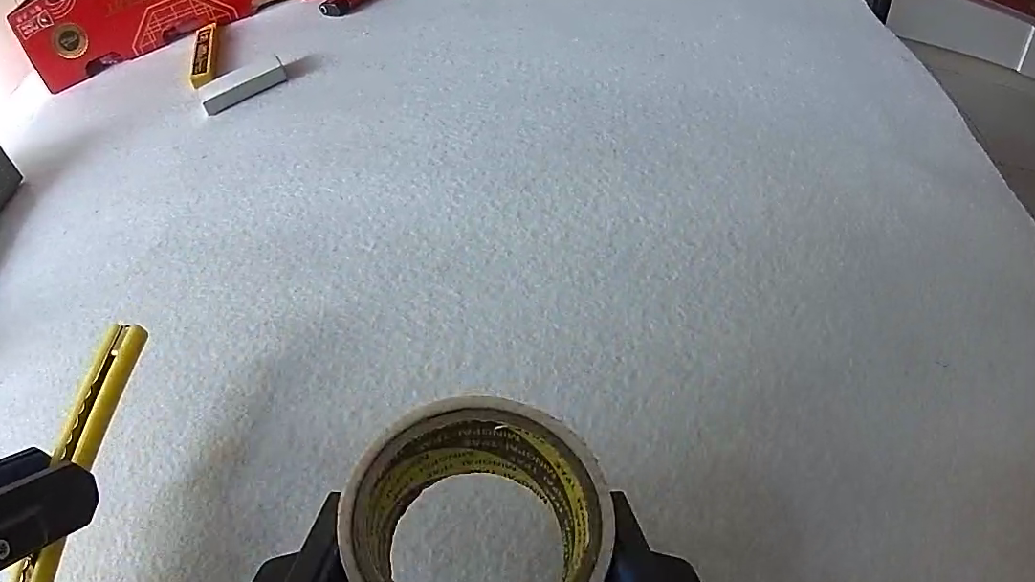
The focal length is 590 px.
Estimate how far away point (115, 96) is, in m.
0.333
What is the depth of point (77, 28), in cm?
32.7
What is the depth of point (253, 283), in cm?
20.9
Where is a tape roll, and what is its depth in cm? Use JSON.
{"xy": [441, 441], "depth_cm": 11.2}
